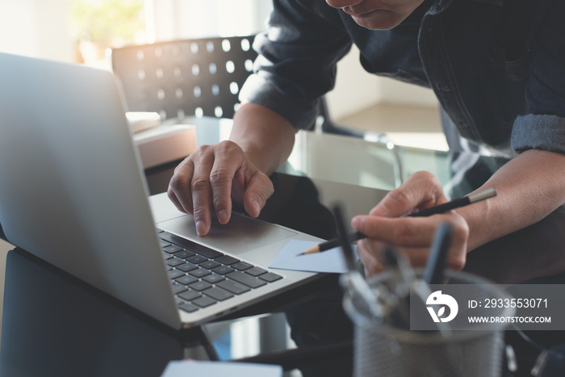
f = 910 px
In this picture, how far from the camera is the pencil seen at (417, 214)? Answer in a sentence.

By my estimate, the pencil seen at (417, 214) is 789 mm from the camera.

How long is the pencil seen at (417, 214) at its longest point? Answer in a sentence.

The longest visible dimension of the pencil seen at (417, 214) is 179 mm.

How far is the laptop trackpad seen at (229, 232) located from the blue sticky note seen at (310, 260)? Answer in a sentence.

Between the laptop trackpad seen at (229, 232) and the blue sticky note seen at (310, 260), the distance is 116 mm.

